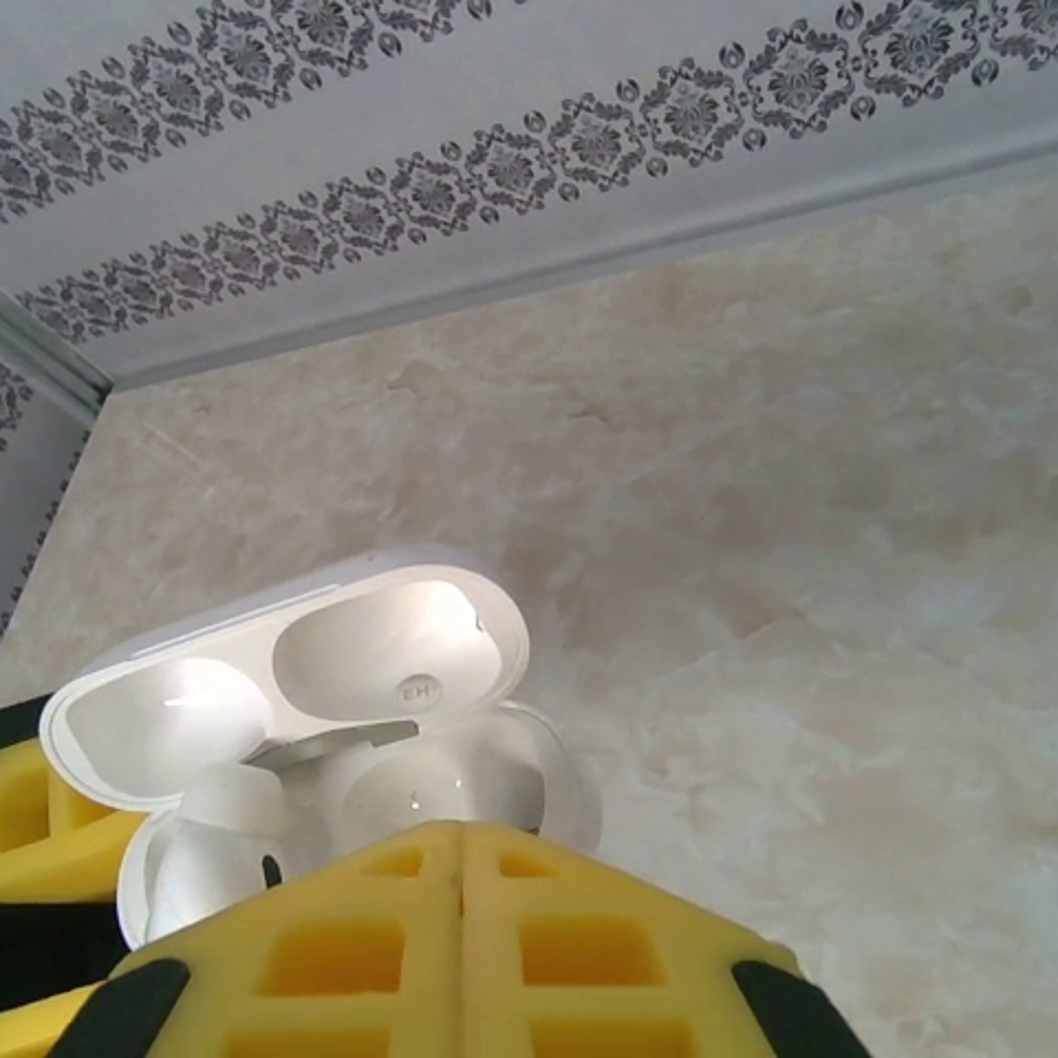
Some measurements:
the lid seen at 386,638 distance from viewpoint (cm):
9.7
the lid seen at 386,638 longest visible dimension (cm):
5.8
